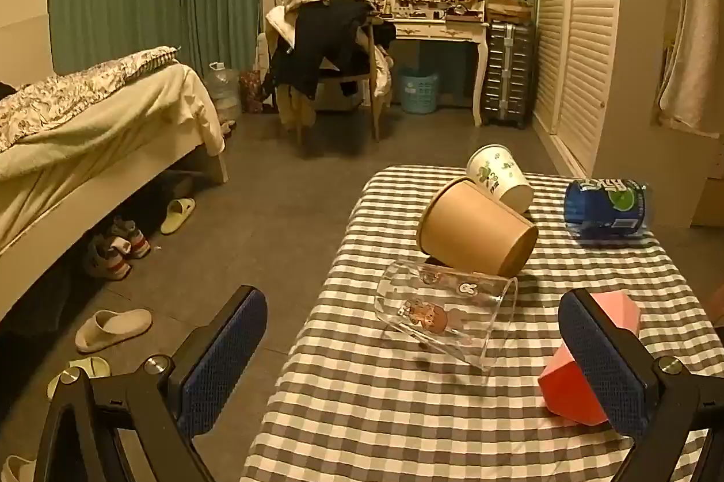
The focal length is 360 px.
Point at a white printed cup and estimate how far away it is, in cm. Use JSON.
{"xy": [500, 178], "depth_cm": 43.3}
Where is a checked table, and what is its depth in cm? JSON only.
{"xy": [426, 457], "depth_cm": 18.1}
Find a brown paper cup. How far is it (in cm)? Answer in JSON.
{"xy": [475, 227], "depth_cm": 30.7}
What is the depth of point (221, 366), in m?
0.075
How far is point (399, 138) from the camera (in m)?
2.157
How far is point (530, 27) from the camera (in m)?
2.136
